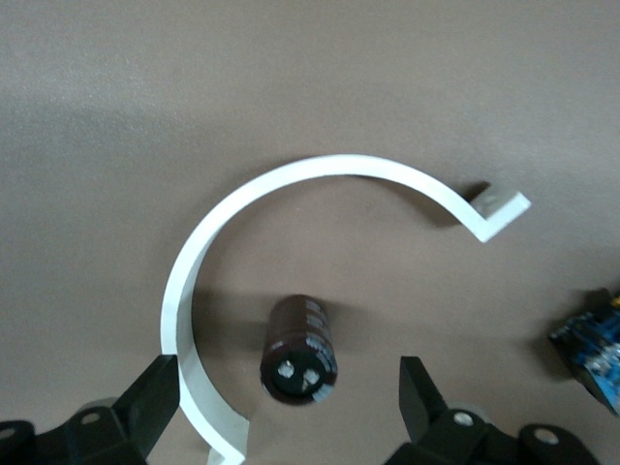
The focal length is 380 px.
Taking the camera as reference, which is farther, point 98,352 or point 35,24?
point 98,352

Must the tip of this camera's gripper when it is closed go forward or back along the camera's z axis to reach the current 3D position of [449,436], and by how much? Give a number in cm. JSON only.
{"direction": "back", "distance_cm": 6.6}

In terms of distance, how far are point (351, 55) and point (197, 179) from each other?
87mm

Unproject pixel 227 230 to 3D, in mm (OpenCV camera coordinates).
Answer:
(-40, -3, 176)

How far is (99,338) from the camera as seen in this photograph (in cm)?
18.6

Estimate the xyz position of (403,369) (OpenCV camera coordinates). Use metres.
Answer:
(0.035, 0.051, 0.143)

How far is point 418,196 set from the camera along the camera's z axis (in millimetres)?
175

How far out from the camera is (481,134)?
0.557ft

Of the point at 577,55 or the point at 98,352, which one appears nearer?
the point at 577,55

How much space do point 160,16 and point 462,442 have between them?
7.38 inches

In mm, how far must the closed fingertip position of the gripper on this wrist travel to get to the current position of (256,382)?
37

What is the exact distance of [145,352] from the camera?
0.188m

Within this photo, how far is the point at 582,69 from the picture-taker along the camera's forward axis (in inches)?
6.50

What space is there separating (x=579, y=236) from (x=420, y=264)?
0.079 m

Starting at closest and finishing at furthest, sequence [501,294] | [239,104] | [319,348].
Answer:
1. [319,348]
2. [239,104]
3. [501,294]

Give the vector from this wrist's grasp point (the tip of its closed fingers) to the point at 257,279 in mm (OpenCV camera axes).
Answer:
(-17, -42, 17)

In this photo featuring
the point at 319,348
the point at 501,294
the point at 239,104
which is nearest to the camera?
the point at 319,348

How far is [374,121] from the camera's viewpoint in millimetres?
167

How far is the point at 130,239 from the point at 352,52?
0.131 m

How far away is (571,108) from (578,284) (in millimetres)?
86

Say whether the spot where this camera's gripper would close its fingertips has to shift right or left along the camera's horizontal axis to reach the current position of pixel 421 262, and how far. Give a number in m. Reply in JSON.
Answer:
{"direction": "right", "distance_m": 0.063}

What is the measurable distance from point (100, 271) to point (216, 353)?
69 millimetres

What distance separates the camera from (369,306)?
187 millimetres

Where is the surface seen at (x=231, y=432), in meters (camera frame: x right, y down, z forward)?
(-0.040, 0.095, 0.180)

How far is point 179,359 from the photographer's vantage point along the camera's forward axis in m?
0.162

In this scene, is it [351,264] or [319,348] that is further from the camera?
[351,264]

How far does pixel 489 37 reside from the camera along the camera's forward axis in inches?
6.34
